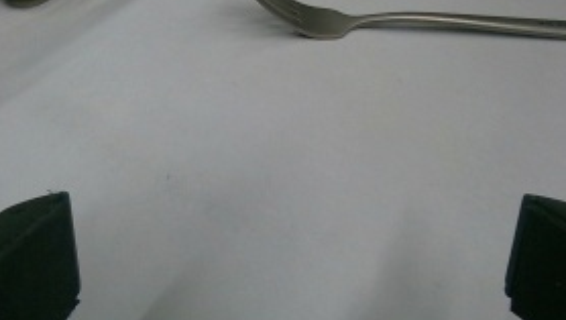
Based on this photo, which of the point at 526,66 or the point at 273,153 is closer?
the point at 273,153

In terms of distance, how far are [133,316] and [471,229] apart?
108 mm

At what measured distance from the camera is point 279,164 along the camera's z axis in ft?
0.50

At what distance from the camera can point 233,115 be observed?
6.42 inches

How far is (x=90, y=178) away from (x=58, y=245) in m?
0.07

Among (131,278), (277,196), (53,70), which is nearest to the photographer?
(131,278)

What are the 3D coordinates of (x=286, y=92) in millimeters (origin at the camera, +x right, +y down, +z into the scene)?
(1, -26, 175)

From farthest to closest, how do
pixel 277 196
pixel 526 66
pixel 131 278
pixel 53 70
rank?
pixel 526 66
pixel 53 70
pixel 277 196
pixel 131 278

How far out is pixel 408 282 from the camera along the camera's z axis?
13.1 centimetres

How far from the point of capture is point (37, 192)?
0.428ft

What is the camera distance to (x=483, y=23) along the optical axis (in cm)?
22.1

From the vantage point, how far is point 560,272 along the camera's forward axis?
69mm

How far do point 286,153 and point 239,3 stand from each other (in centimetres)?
9.2

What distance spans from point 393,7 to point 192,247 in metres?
0.16

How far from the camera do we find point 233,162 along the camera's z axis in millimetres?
149

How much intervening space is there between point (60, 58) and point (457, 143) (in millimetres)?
157

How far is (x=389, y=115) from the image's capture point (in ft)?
0.57

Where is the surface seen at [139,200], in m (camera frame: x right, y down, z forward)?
(-0.045, 0.013, 0.134)

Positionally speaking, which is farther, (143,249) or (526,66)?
(526,66)

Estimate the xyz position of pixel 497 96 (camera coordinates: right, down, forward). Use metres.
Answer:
(0.089, -0.026, 0.192)

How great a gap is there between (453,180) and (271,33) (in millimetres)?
98

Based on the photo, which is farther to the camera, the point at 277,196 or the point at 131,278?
the point at 277,196

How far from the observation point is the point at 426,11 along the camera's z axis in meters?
0.23
